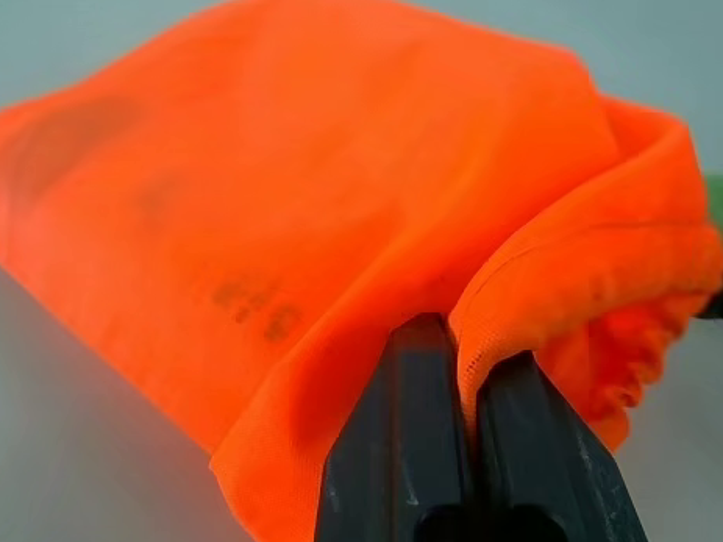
Which is nearer to the camera, would you say: the spot at (417, 158) or the spot at (575, 439)?
A: the spot at (417, 158)
B: the spot at (575, 439)
B: the spot at (575, 439)
What's the z-distance of the spot at (89, 247) from the camera?
A: 7.3cm
B: 13.6cm
C: 2.1cm
D: 4.0cm
B: 13.6cm
What's the length of the vector from the spot at (417, 158) to the spot at (231, 125)?
A: 1.2cm
B: 5.7cm
C: 2.6cm
D: 12.2cm
B: 5.7cm
If you stretched a string from the spot at (575, 439) straight to the spot at (537, 494), how long would it be?
0.9cm
